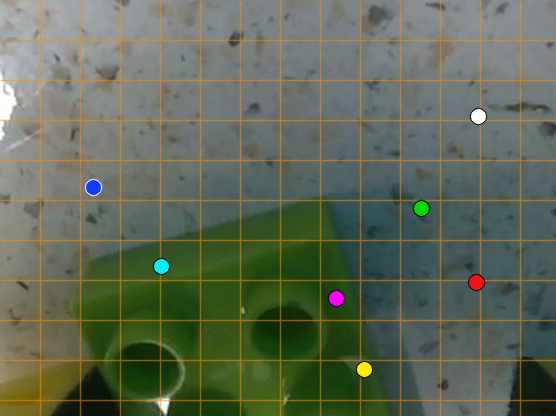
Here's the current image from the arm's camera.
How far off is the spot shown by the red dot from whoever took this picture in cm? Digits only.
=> 9.0
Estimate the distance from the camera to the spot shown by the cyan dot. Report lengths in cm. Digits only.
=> 8.1
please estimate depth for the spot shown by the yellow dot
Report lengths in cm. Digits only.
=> 8.6
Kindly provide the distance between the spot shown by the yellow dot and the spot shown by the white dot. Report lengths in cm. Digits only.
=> 3.4
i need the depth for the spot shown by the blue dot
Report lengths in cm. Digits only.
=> 8.3
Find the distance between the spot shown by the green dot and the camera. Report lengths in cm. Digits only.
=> 8.5
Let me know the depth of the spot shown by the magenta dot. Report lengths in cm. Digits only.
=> 8.1
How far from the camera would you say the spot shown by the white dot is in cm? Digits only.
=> 8.0
